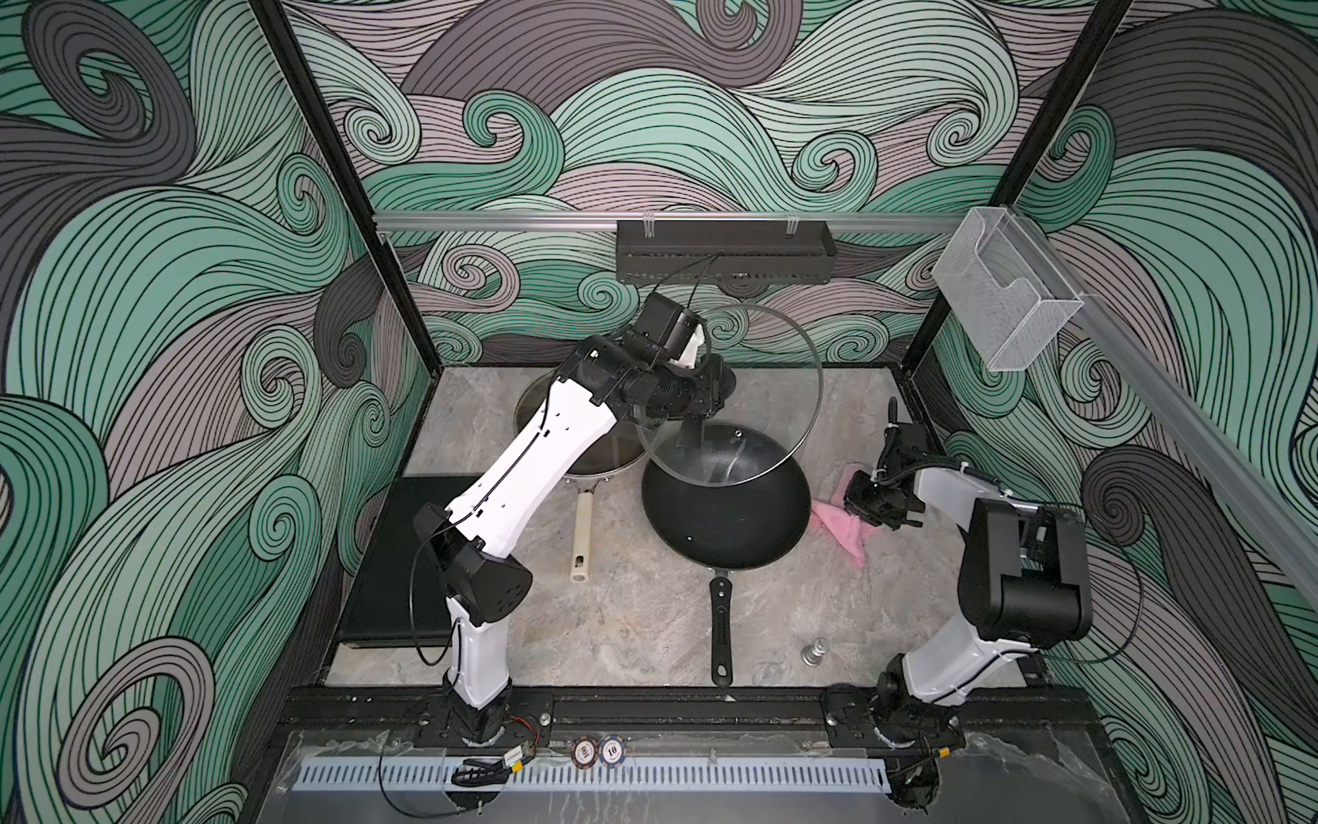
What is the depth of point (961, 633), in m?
0.54
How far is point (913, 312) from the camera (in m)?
1.16
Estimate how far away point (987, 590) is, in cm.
47.9
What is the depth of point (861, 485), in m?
0.88
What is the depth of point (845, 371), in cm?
123.3
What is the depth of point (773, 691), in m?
0.79
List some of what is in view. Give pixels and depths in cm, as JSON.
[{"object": "round button pair", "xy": [585, 748], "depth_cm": 72.2}]
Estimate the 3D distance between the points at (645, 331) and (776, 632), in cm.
58.8
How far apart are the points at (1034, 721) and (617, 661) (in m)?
0.64
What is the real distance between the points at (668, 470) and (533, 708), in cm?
41.4
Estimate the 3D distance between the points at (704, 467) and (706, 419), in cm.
28.6
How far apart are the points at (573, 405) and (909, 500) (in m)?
0.57
